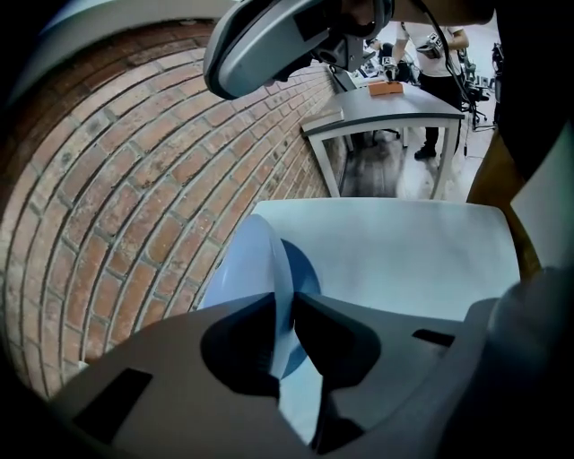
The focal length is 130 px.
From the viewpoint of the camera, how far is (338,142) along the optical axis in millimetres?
1327

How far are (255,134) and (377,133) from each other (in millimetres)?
2370

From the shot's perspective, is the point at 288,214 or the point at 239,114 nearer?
the point at 288,214

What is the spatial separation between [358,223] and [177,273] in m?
0.435

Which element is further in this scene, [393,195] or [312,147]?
[393,195]

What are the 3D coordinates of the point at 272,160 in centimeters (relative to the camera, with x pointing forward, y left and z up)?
(53.9, 5.9, 29.1)

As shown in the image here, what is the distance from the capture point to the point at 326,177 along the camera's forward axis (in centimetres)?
93.9

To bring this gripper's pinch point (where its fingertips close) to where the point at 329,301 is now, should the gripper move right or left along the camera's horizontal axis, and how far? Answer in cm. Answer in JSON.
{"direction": "right", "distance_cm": 2.0}

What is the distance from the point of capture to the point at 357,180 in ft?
4.533

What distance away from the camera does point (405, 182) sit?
1076 mm

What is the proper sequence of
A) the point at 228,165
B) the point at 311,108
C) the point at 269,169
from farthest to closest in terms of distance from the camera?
the point at 311,108 → the point at 269,169 → the point at 228,165

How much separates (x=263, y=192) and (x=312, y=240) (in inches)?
13.02

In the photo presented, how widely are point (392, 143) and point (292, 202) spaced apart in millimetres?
2145

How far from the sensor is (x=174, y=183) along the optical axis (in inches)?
10.63

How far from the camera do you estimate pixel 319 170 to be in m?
0.922

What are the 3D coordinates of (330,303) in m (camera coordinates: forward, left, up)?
(0.076, -0.027, -0.046)

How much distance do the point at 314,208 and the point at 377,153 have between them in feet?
6.178

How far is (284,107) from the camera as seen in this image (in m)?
0.572

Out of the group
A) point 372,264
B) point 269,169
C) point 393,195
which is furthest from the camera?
point 393,195

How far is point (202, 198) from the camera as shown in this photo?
33.3cm

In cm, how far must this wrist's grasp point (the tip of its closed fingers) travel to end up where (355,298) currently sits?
12.0

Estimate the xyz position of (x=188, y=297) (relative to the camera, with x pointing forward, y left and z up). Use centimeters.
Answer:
(30.6, 27.0, -19.1)

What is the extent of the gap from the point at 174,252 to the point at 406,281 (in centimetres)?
46.6

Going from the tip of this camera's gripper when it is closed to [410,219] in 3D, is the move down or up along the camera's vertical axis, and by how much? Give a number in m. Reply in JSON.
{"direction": "up", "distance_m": 0.069}

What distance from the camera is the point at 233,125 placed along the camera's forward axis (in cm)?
37.6

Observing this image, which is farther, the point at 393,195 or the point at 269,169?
the point at 393,195

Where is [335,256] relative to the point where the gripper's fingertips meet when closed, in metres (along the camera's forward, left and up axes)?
(0.113, -0.077, 0.005)
